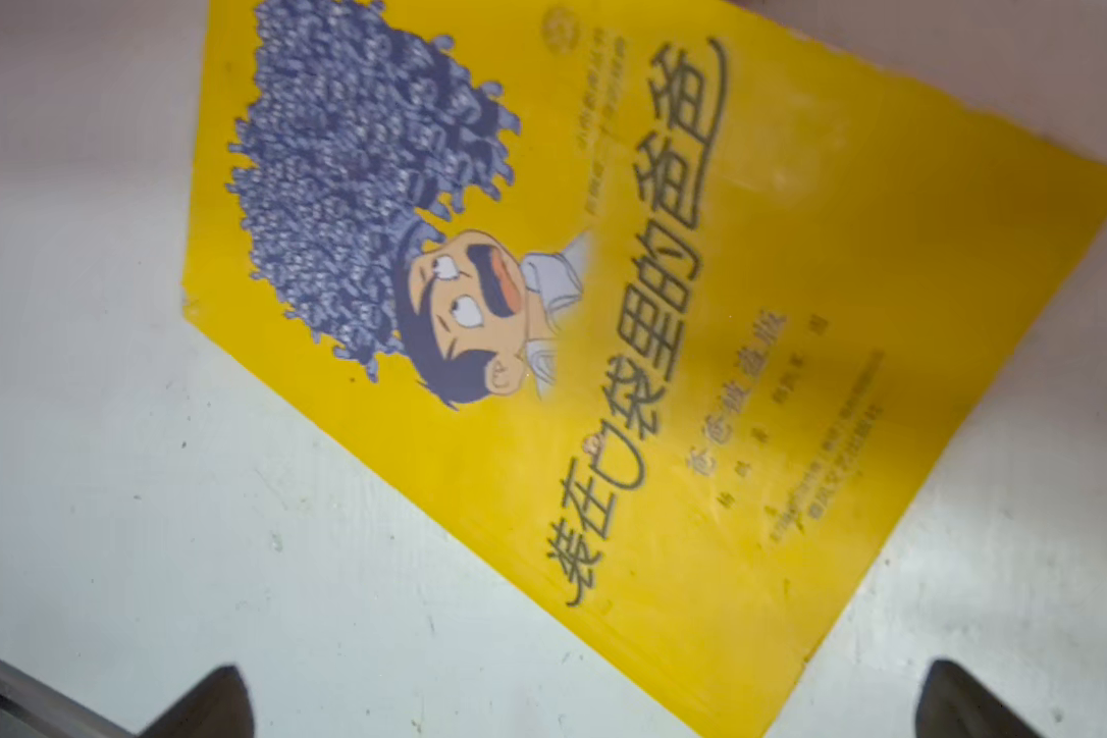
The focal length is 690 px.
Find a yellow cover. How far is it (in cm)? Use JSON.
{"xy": [639, 269], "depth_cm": 15.2}
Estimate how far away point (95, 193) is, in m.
0.27
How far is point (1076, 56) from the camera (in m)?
0.13
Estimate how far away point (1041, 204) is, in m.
0.12
